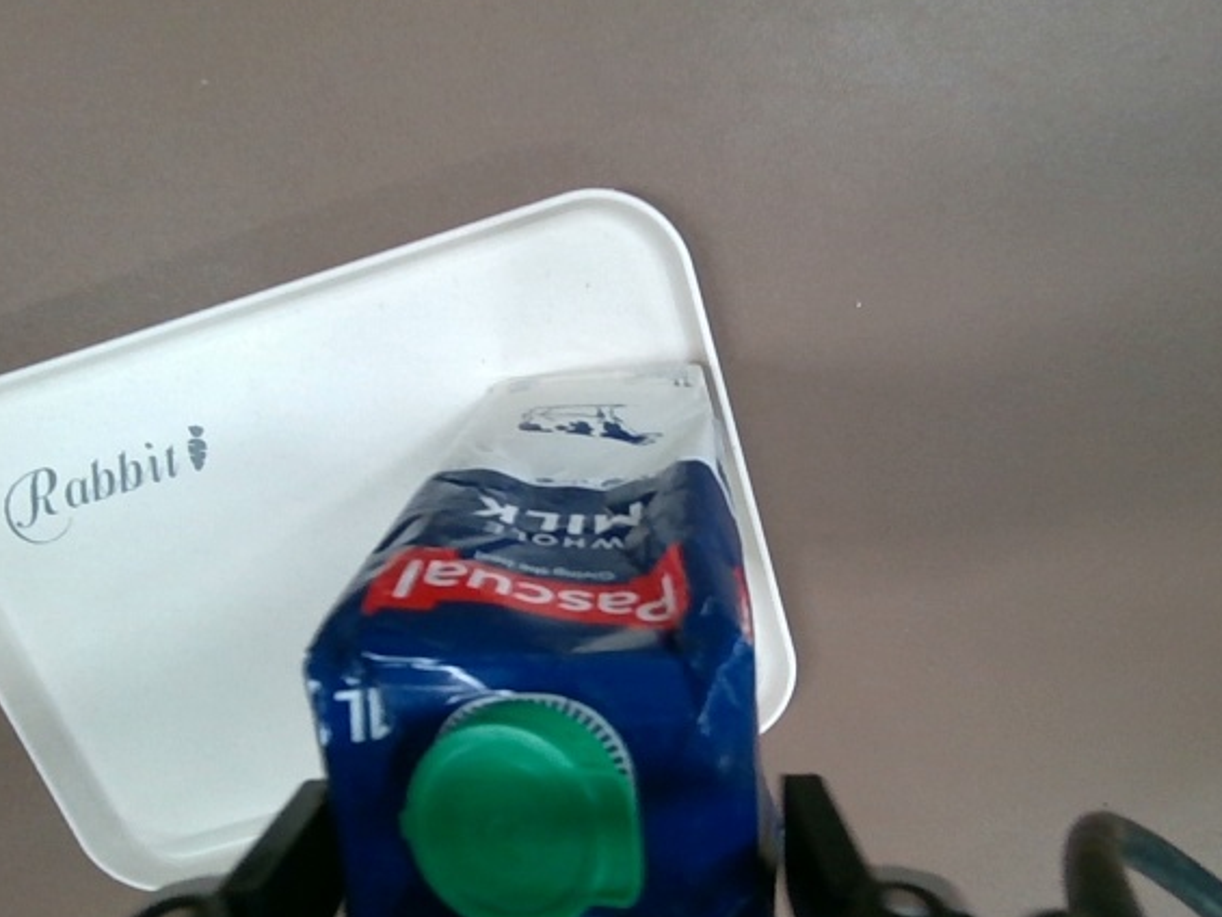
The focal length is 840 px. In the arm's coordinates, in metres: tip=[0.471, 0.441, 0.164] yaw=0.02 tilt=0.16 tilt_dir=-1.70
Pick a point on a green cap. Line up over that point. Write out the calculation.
Green cap: at (517, 816)
Going straight down, the gripper lands at: (564, 799)
Offset right in the picture ≈ -0.003 m
Offset up in the picture ≈ 0.025 m (as if seen from straight overhead; perspective puts the point's pixel below the landing spot)
Picture right, in the arm's axes = (cos(yaw), sin(yaw)) = (cos(0.02), sin(0.02)) = (1.000, 0.020)
Picture up, in the arm's axes = (-sin(yaw), cos(yaw)) = (-0.020, 1.000)
Move = offset right × picture right + offset up × picture up = -0.003 × (1.000, 0.020) + 0.025 × (-0.020, 1.000) = (-0.004, 0.025) m
New position = tip + move = (0.471, 0.441) + (-0.004, 0.025) = (0.467, 0.466) m
Length of the move = √((-0.004)² + 0.025²) = 0.025 m
Already lined up (within 0.02 m)? 0.025 ≥ 0.02, so no
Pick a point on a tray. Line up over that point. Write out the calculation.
Tray: at (182, 621)
Going straight down, the gripper lands at: (564, 799)
Offset right in the picture ≈ -0.163 m
Offset up in the picture ≈ -0.033 m (as if seen from straight overhead; perspective puts the point's pixel above the landing spot)
Picture right, in the arm's axes = (cos(yaw), sin(yaw)) = (cos(0.02), sin(0.02)) = (1.000, 0.020)
Picture up, in the arm's axes = (-sin(yaw), cos(yaw)) = (-0.020, 1.000)
Move = offset right × picture right + offset up × picture up = -0.163 × (1.000, 0.020) + (-0.033) × (-0.020, 1.000) = (-0.162, -0.036) m
New position = tip + move = (0.471, 0.441) + (-0.162, -0.036) = (0.309, 0.405) m
Length of the move = √((-0.162)² + (-0.036)²) = 0.166 m
Already lined up (within 0.02 m)? 0.166 ≥ 0.02, so no
